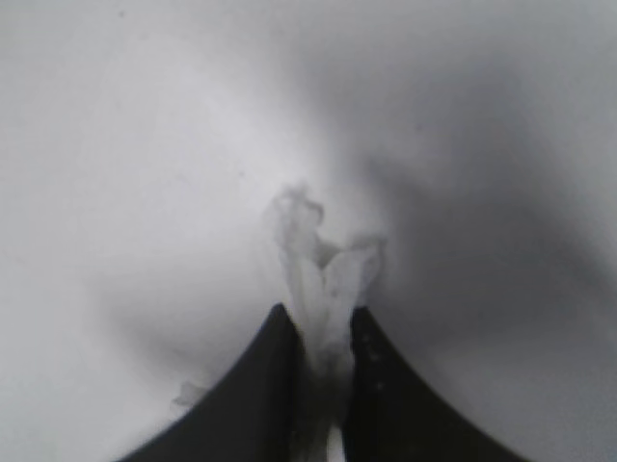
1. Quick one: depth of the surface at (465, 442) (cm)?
6.5 cm.
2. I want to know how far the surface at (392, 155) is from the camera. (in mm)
114 mm.
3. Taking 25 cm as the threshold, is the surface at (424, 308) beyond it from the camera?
No.
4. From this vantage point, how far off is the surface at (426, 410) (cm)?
7.4 cm.
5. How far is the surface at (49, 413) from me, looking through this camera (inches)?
5.5 in.
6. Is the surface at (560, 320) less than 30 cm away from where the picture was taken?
Yes.
